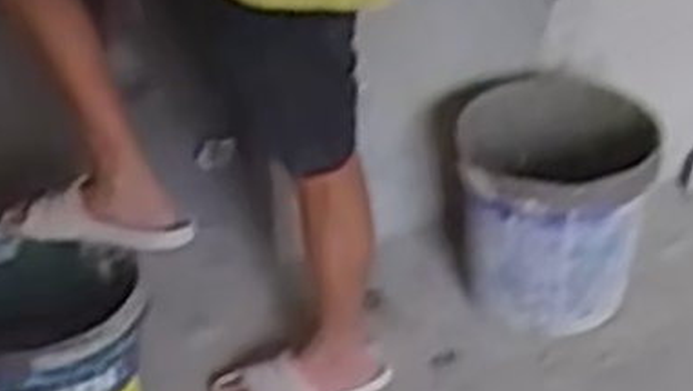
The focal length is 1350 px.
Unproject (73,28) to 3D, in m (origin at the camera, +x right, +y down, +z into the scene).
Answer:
(-0.380, -0.233, 1.876)

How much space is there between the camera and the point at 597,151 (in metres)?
1.923

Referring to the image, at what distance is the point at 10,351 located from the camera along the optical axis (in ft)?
5.582

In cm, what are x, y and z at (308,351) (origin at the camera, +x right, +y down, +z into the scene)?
(-5.8, 23.8, 204.6)

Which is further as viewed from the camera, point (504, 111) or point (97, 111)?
point (504, 111)

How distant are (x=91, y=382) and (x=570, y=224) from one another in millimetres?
688

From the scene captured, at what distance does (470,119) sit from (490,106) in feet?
0.145

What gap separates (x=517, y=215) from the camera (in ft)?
6.237

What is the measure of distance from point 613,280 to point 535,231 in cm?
16.9

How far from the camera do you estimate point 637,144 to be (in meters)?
1.899

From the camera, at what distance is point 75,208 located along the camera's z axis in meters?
1.816

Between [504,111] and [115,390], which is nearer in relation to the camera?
[115,390]

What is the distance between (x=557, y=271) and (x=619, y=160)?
179mm

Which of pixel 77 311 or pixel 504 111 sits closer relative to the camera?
pixel 77 311

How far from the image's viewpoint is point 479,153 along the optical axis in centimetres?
202.0

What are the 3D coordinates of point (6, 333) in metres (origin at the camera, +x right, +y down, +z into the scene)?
(-0.456, 0.185, 1.787)

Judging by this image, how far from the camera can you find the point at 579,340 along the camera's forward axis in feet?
6.986

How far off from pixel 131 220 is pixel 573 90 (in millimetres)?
674

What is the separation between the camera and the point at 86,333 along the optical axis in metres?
1.660

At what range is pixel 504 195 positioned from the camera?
6.210ft

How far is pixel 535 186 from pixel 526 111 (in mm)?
141
